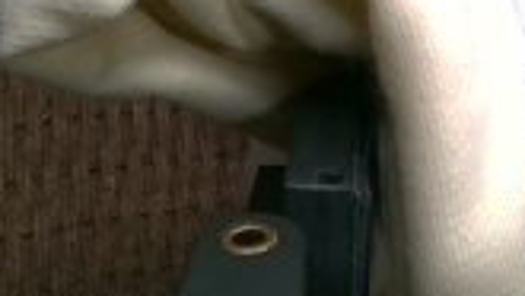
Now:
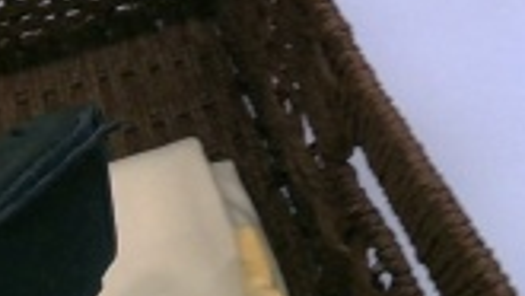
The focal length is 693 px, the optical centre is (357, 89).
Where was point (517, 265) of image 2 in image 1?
hidden
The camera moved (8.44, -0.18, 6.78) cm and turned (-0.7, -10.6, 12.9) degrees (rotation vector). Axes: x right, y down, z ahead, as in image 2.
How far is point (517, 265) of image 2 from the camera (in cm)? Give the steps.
In image 1: hidden, so can't triangulate
Estimated depth ≈ 27.5 cm
